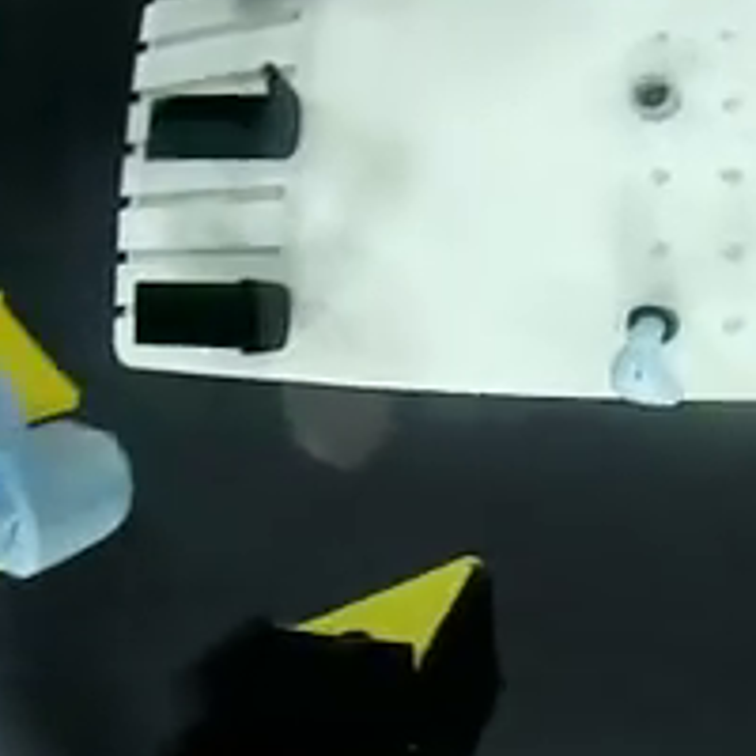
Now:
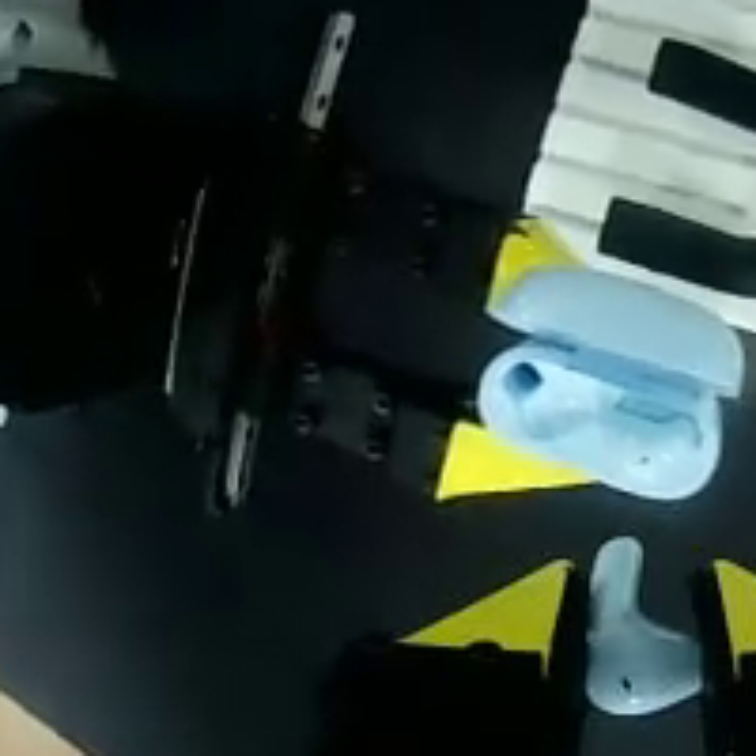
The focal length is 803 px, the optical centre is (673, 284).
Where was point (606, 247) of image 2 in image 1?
[141, 336]
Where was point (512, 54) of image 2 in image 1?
[97, 164]
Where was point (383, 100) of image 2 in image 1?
[28, 245]
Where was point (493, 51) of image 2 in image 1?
[85, 166]
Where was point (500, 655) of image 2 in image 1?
on the gripper
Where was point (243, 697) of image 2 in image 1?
out of view
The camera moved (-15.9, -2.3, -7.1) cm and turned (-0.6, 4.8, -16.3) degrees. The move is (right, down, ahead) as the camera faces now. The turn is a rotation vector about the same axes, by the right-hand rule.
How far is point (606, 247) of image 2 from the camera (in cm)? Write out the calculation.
Match in image 1: (141, 336)
Lens distortion: too large to triangulate
Depth by eye ≈ 26.7 cm
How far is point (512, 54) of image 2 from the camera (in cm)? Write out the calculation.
Match in image 1: (97, 164)
Lens distortion: too large to triangulate
Depth by eye ≈ 30.3 cm
